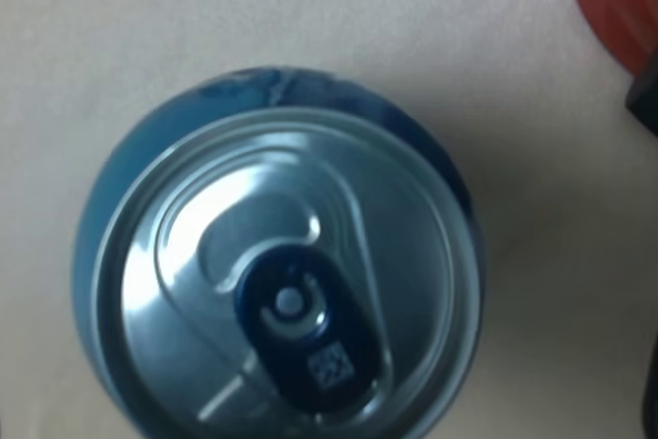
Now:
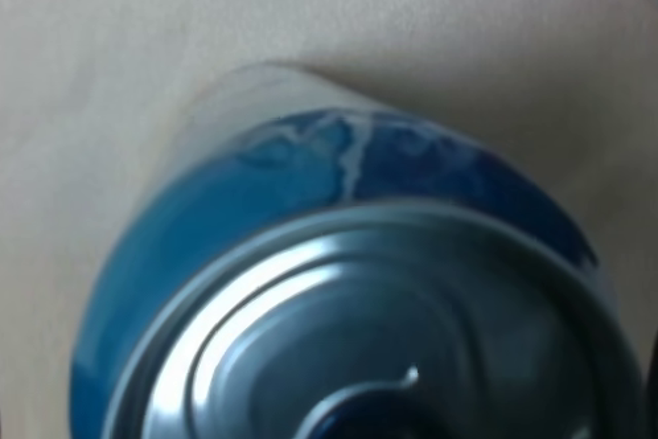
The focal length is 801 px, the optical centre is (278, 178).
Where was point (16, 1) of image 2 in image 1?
[37, 29]
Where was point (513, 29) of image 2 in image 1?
[463, 63]
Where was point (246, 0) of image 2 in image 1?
[233, 33]
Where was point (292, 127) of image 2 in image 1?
[237, 73]
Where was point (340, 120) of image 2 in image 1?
[272, 69]
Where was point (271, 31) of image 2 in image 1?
[254, 59]
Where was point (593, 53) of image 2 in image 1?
[534, 86]
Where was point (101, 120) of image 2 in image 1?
[104, 133]
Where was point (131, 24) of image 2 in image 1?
[134, 50]
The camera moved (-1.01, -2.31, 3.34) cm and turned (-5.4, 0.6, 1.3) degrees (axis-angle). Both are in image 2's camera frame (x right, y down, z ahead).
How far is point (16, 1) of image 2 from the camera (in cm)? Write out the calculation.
Match in image 1: (37, 29)
Lens distortion: small
With the camera's turn undone = (37, 29) rotated by (5.4, -0.6, -1.3) degrees = (18, -46)
Shift in y = -46 − 1 = -47 px
Pixels from centre = -46 − 178 = -224 px
Depth = (focal length × move down − pixels from centre × move ahead) ÷ shift = (801 × (-2.31) − (-224) × 3.34) ÷ (-47) = (-1850.31 − (-748.16)) ÷ (-47) = -1102.15 ÷ (-47) = 23.5 cm
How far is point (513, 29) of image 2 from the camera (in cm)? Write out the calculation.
Match in image 1: (463, 63)
Lens distortion: small
With the camera's turn undone = (463, 63) rotated by (5.4, -0.6, -1.3) degrees = (454, -19)
Shift in x = 454 − 513 = -59 px
Pixels from centre = 454 − 278 = 176 px
Depth = (focal length × move right − pixels from centre × move ahead) ÷ shift = (801 × (-1.01) − 176 × 3.34) ÷ (-59) = (-809.01 − 587.84) ÷ (-59) = -1396.85 ÷ (-59) = 23.7 cm
